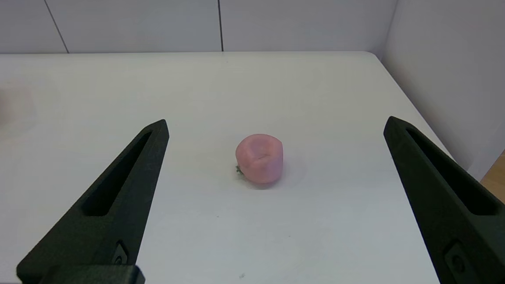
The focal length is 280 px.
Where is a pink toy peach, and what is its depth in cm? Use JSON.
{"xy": [259, 158], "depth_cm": 34.5}
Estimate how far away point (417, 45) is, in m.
0.547
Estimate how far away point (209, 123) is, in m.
0.478
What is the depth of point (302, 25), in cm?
66.4
